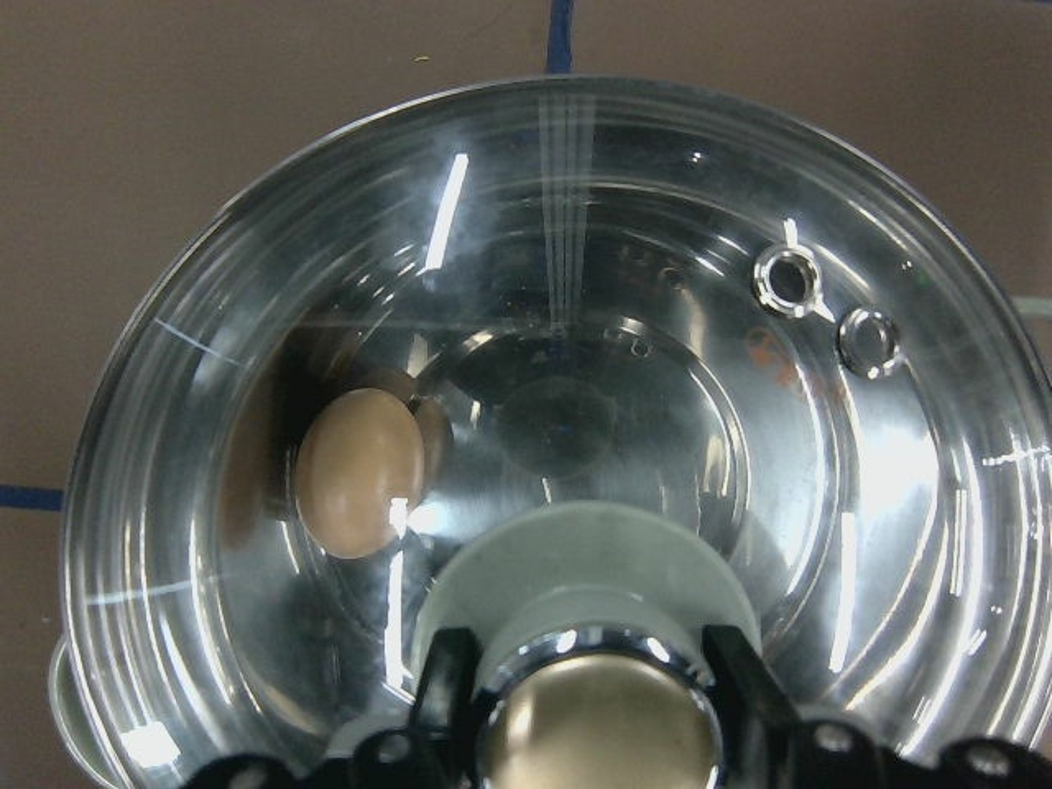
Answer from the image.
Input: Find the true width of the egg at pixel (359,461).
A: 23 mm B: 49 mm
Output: B
